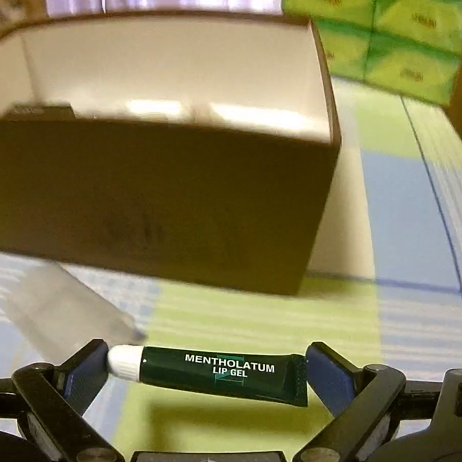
Q1. Grasp planning: width of the dark green lip gel tube (mm)? Number only.
A1. 14

Q2. What size is the dark green lip gel tube along its longest edge (mm)? Number only.
A2. 68

Q3. Which sits further from the lens, the box at (x=182, y=153) or the dark green lip gel tube?
A3. box

